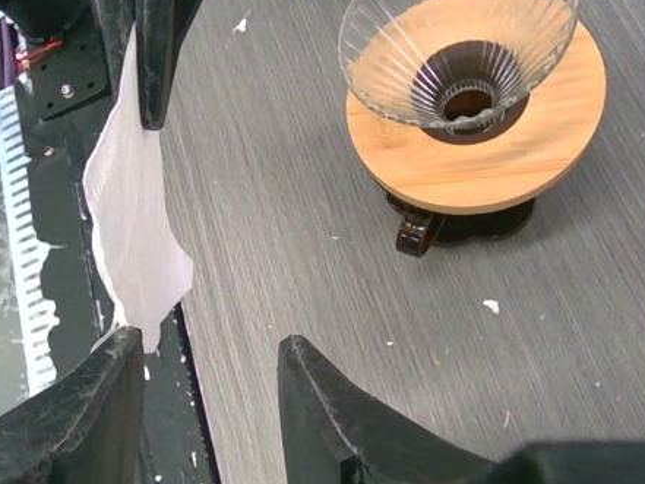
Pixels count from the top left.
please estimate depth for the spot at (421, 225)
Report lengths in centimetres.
Approximately 34cm.

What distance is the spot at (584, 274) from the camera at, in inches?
Somewhere near 15in.

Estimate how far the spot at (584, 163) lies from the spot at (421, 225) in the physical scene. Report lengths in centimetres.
Around 13cm.

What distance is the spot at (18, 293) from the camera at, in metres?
About 0.47m.

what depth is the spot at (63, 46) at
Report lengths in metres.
It's about 0.52m away.

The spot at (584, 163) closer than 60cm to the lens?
yes

